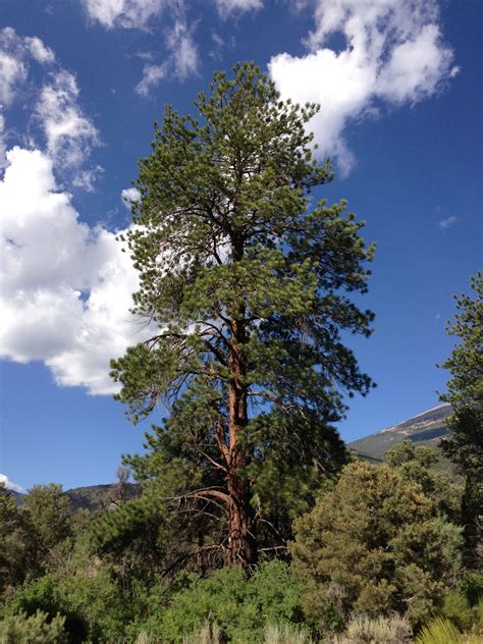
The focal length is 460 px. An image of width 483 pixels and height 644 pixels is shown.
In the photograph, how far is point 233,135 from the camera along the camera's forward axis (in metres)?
13.1

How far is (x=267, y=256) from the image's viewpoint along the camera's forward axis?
39.1 feet

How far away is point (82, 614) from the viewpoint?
29.5 ft

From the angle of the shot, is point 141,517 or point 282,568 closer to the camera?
point 282,568

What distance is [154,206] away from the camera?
13562mm

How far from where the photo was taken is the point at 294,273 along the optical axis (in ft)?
40.8

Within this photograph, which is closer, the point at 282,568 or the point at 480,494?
the point at 282,568

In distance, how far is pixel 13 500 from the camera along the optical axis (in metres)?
30.7

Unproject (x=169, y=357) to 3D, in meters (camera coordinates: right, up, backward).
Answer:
(-1.88, -0.92, -12.00)

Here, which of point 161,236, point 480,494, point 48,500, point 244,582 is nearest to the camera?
point 244,582

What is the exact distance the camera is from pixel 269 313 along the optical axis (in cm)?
1173

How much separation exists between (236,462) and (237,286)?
457 centimetres

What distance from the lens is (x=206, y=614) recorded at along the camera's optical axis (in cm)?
834

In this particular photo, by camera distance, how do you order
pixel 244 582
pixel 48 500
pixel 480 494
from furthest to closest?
pixel 48 500 > pixel 480 494 > pixel 244 582

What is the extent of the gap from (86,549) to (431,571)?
847cm

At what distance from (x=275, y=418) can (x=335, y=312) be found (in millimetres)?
3348

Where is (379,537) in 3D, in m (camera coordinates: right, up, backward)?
(2.46, -3.84, -8.16)

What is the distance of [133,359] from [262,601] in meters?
6.40

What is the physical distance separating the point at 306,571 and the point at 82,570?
5748 millimetres

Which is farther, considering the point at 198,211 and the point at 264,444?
the point at 198,211

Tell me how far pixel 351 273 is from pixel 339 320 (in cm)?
149

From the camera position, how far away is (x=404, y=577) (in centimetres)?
762

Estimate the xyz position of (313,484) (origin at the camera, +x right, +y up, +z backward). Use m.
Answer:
(1.70, -3.85, -10.84)
